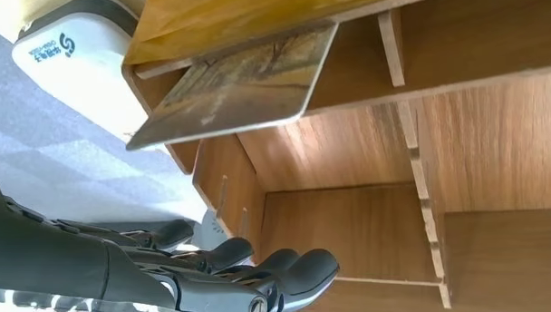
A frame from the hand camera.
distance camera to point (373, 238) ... 8.1 inches
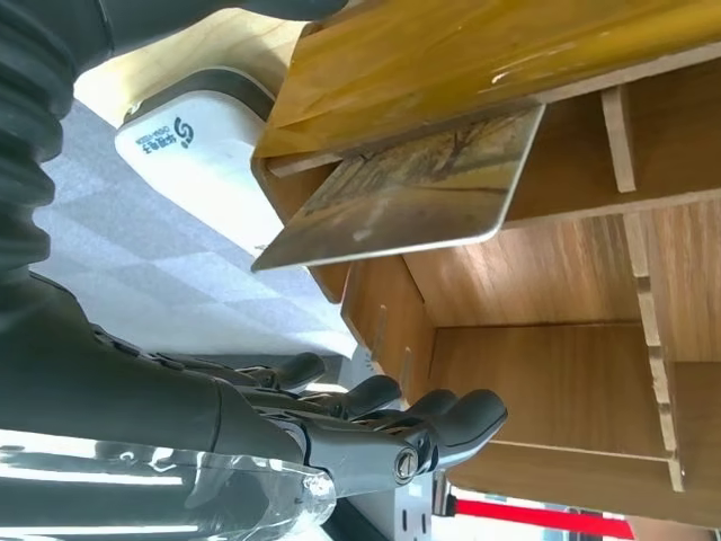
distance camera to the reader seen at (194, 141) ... 8.1 inches
